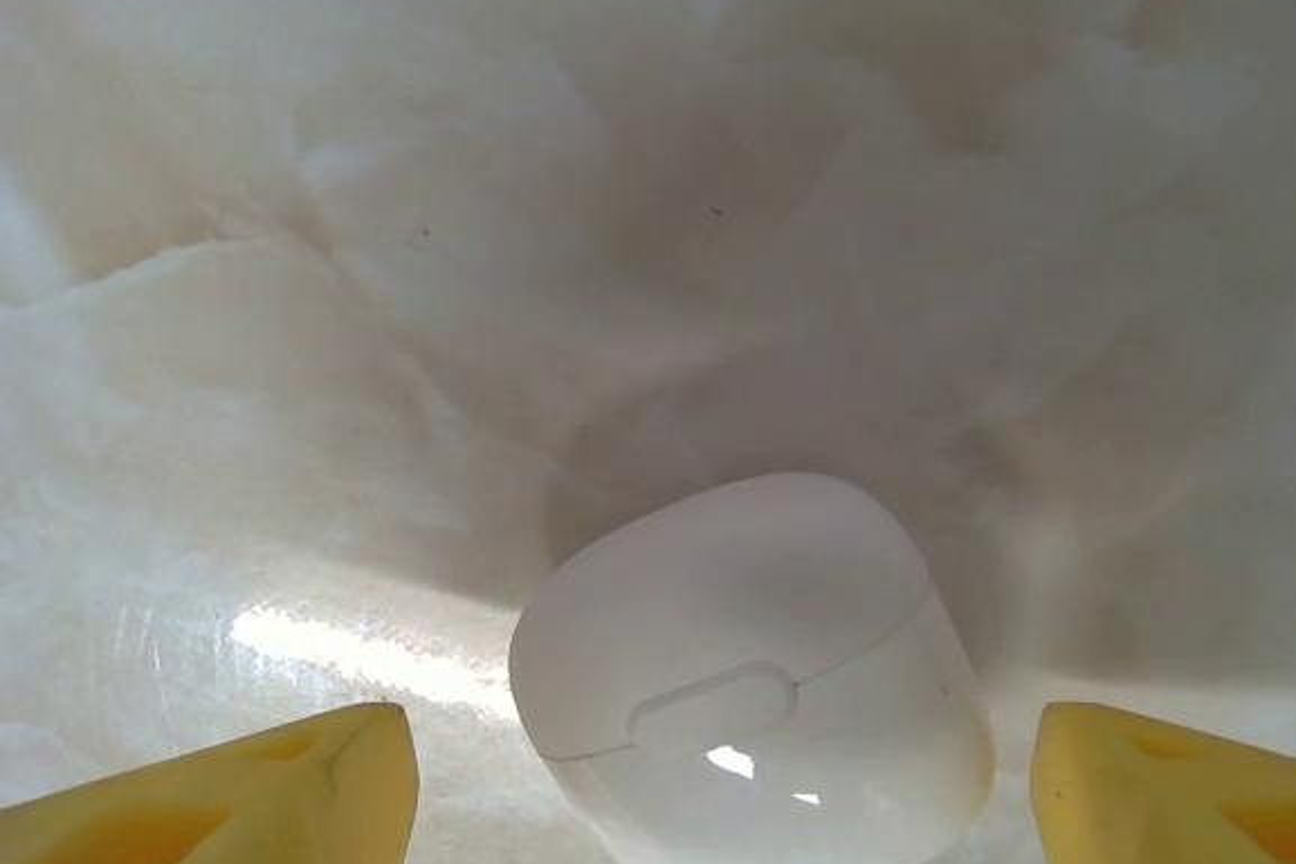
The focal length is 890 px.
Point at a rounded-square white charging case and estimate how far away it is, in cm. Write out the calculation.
Pixel: (753, 730)
Edge pixels: (562, 785), (948, 619)
Size in the image = √((948 − 562)² + (785 − 619)²) = 420 px
Actual size ≈ 4.3 cm
Distance from the camera = focal length × actual size ÷ size in the image = 890 × 4.3 ÷ 420 = 9.1 cm
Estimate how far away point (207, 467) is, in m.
0.106
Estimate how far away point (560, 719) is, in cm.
9.0
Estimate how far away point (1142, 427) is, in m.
0.093
